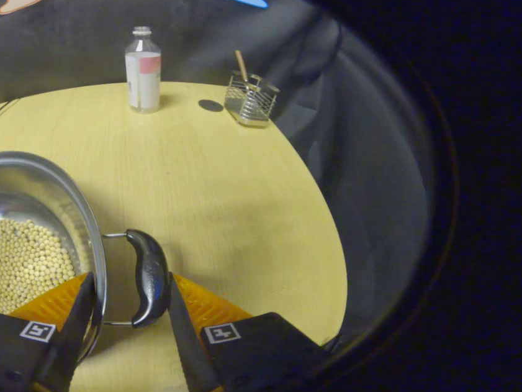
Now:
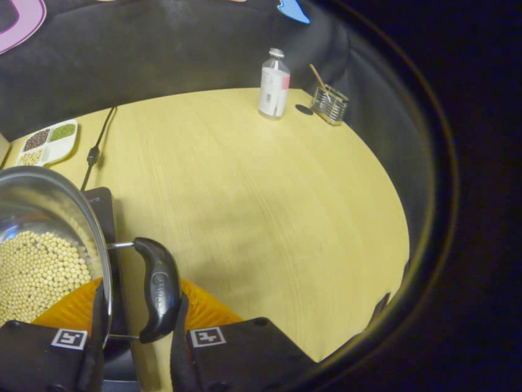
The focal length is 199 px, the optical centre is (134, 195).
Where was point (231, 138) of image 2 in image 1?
[64, 129]
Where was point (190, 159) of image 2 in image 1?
[14, 148]
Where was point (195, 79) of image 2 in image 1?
[88, 73]
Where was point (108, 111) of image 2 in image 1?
[6, 103]
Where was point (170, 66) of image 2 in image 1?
[62, 61]
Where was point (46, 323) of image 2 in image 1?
on the gripper
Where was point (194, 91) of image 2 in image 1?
[88, 85]
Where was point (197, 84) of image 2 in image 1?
[90, 78]
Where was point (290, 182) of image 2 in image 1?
[81, 179]
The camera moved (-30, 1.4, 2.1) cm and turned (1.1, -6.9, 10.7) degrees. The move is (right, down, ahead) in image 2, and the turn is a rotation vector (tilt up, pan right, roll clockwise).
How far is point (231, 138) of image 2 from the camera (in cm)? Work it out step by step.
Same point in image 1: (64, 129)
Lens distortion: too large to triangulate
Depth by eye: about 33.8 cm
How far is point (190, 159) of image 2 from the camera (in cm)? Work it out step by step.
Same point in image 1: (14, 148)
Lens distortion: too large to triangulate
Depth by eye: about 32.7 cm
